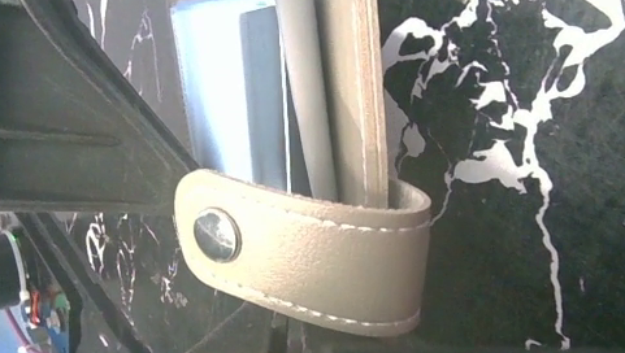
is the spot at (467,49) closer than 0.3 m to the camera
Yep.

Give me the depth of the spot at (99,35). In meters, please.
0.29 m.

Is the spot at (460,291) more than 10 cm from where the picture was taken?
Yep.

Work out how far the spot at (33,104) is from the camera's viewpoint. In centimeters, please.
17 cm.

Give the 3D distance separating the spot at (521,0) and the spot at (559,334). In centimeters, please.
7 cm.

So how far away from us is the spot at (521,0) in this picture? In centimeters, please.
12 cm.

